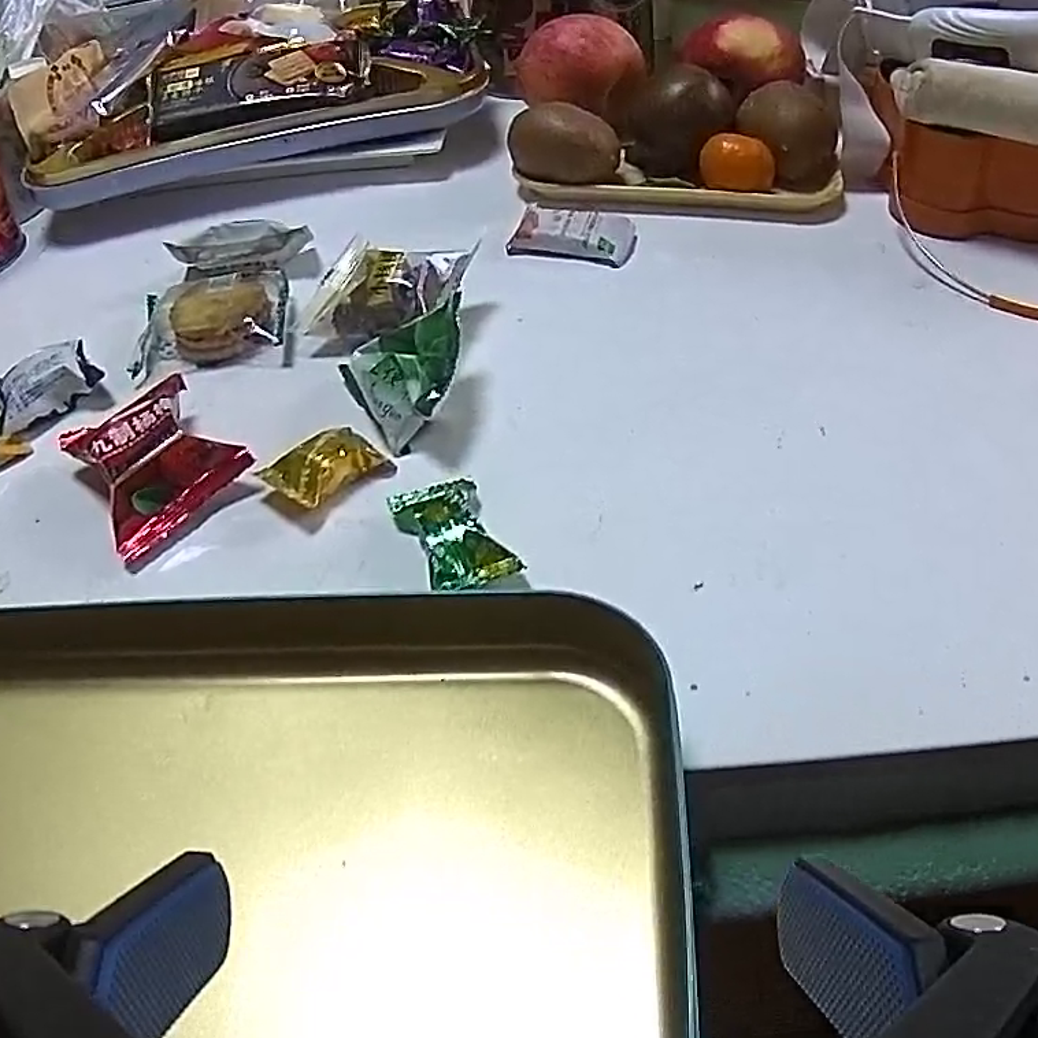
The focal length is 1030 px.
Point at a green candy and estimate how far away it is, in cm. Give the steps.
Position in the image: (401, 373)
Edges: (365, 410), (459, 349)
Apparent span = sqrt((459 - 365)^2 + (410 - 349)^2) = 112 px
Physical span ≈ 4.5 cm
Depth = focal length * physical span / apparent span = 1030 * 4.5 / 112 = 41.4 cm
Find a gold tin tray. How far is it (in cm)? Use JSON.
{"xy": [438, 805], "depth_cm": 30.0}
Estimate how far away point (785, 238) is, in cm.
50.0
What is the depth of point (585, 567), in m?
0.364
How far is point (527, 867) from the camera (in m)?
0.285
